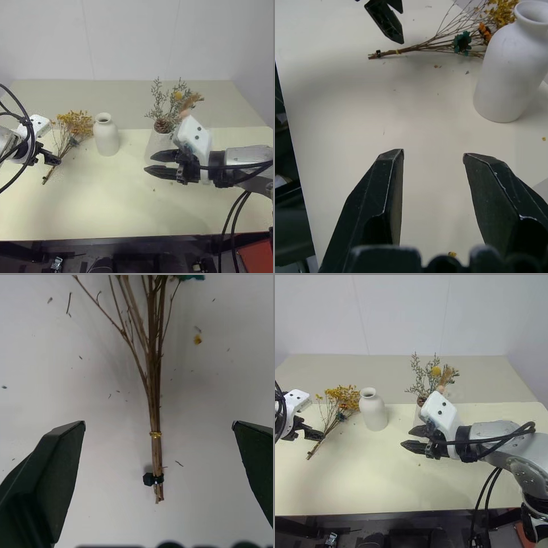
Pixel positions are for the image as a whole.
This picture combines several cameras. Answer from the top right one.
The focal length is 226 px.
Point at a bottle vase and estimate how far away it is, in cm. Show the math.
Position in the image: (514, 63)
Edge pixels: (487, 47), (546, 74)
Apparent span = √((546 - 487)² + (74 - 47)²) = 65 px
Real span ≈ 7.6 cm
Depth = focal length × real span / apparent span = 226 × 7.6 / 65 = 26.4 cm
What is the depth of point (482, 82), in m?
0.304
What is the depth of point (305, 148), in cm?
28.3
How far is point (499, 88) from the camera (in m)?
0.282
